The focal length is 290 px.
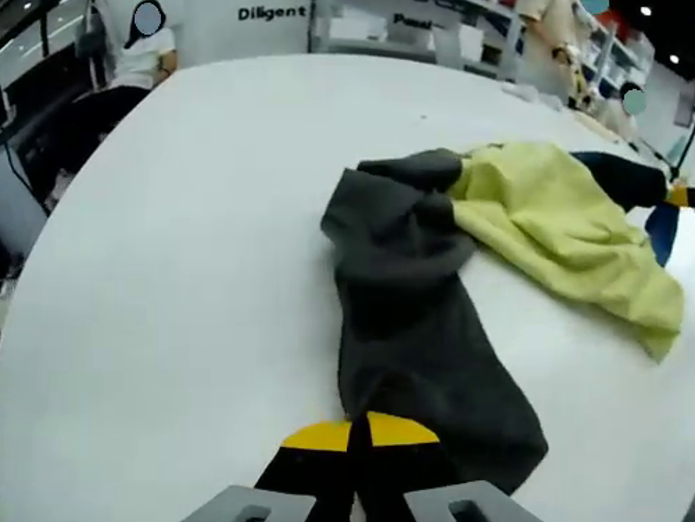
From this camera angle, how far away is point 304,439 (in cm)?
8.2

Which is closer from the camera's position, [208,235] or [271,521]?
[271,521]

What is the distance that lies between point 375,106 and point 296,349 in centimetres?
38.3

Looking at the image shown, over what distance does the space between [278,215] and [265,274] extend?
0.06 m

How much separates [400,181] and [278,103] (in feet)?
0.92

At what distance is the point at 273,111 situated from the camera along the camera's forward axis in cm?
35.7

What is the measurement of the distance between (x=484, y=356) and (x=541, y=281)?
0.303ft

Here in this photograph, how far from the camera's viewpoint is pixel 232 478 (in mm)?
97

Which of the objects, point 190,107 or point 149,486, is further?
point 190,107

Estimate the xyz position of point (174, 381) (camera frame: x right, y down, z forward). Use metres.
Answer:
(-0.090, 0.060, 0.123)

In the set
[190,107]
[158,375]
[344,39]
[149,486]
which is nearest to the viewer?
[149,486]

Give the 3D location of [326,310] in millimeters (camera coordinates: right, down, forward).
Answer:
(-12, 27, 161)

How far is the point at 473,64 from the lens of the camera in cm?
178.9

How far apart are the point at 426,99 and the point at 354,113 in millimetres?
192

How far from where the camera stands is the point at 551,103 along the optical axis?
828mm

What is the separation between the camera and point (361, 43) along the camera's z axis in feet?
5.17

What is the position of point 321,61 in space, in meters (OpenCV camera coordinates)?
(-0.071, -0.528, 0.650)

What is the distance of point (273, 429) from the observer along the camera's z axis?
11.6cm

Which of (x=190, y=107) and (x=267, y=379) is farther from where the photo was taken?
(x=190, y=107)

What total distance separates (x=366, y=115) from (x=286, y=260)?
10.78 inches

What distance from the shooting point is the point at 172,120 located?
346mm

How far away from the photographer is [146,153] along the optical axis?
277 mm

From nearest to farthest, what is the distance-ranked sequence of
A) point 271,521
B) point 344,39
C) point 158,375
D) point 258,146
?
point 271,521, point 158,375, point 258,146, point 344,39
